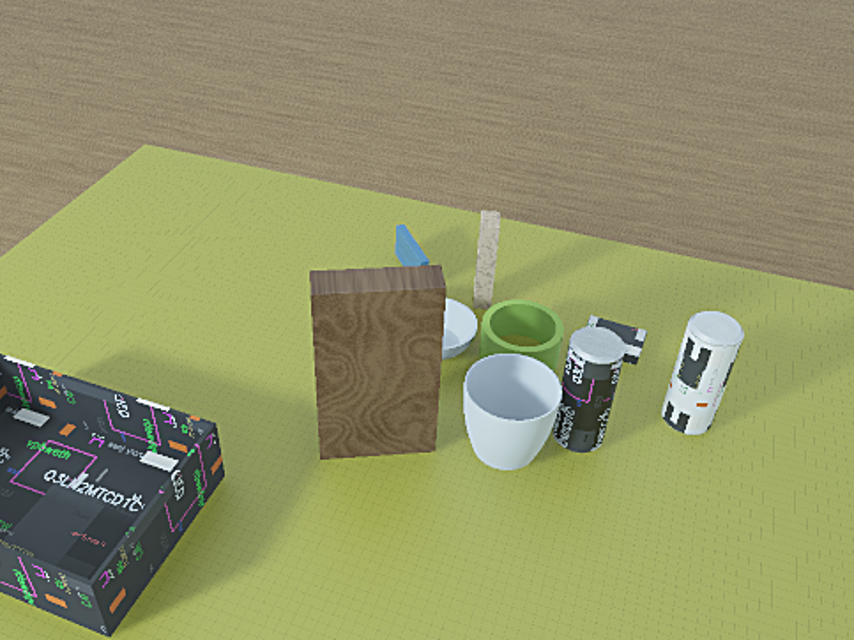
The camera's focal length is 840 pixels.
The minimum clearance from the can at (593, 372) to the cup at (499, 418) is 0.6 cm.
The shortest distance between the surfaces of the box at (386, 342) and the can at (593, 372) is 12.7 cm.
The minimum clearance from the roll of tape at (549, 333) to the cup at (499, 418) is 5.1 cm.
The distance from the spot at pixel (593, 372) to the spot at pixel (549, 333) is 19.1 cm.
